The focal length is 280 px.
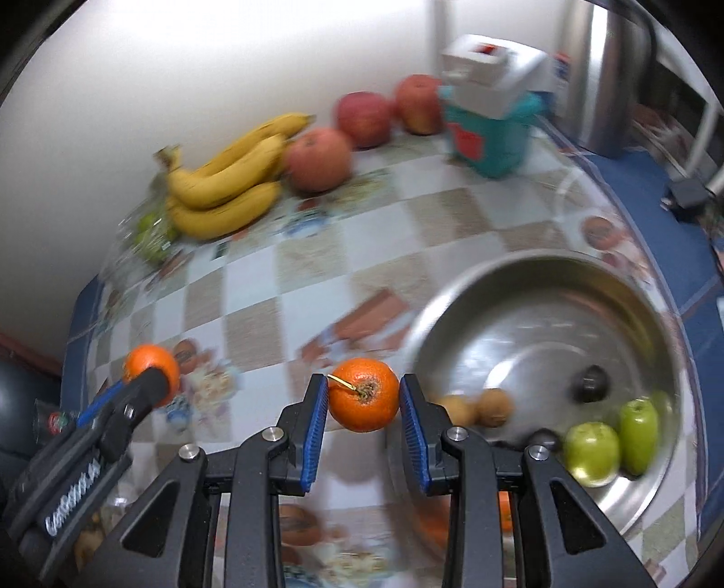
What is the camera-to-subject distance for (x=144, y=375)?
0.104 m

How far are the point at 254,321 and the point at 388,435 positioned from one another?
159 mm

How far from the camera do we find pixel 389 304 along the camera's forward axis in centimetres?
21.5

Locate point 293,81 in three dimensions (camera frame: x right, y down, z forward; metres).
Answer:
(-0.090, -0.285, 0.284)

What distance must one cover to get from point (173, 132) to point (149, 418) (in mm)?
396

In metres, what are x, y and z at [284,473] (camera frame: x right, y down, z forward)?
(-0.022, 0.050, 0.064)

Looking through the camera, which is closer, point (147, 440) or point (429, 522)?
point (429, 522)

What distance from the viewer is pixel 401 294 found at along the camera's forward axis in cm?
21.5

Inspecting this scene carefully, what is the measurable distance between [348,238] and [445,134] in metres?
0.190

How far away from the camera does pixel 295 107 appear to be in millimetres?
313

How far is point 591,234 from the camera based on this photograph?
0.623 feet

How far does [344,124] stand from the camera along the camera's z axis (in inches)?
11.06

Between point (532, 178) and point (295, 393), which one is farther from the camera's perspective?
point (532, 178)

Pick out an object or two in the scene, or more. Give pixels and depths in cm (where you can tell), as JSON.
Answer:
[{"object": "teal box", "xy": [489, 134], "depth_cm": 19.9}, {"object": "steel bowl", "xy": [520, 288], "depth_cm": 17.9}, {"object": "steel kettle", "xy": [602, 67]}]

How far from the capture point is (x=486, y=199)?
0.766 ft

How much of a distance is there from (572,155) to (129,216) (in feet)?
2.289

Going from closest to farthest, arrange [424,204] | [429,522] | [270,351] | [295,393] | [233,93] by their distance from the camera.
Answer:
1. [429,522]
2. [295,393]
3. [270,351]
4. [424,204]
5. [233,93]

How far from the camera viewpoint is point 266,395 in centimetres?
20.9
